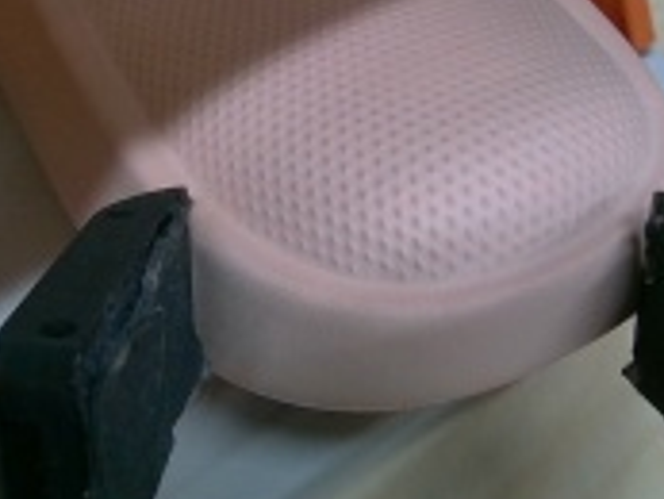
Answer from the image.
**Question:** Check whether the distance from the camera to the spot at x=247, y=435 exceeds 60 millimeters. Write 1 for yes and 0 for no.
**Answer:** 1

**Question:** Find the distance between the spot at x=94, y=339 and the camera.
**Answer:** About 6.9 centimeters.

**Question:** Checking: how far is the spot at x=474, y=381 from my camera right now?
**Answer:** About 9.2 centimeters.

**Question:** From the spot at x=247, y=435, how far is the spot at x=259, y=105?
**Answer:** About 4.8 centimeters.

